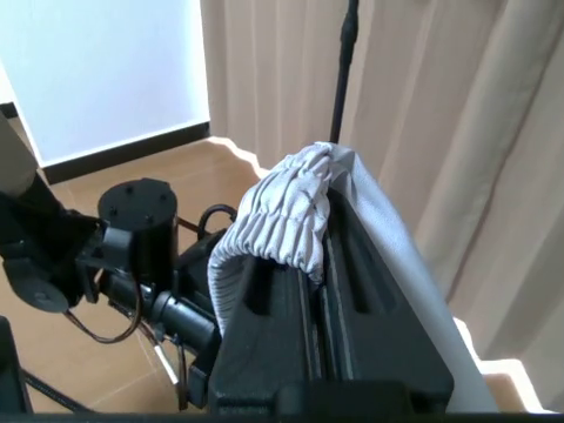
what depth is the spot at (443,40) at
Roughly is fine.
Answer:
79cm.
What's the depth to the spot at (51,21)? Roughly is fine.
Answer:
139cm.
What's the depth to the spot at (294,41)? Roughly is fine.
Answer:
110cm.
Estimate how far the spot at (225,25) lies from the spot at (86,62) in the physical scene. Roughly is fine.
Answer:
62cm.
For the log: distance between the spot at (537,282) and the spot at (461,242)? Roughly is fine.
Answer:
18cm.
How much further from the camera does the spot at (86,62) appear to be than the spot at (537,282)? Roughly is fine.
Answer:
69cm.
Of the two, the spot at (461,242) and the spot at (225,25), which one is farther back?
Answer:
The spot at (225,25).
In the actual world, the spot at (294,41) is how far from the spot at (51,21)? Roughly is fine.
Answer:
96cm.
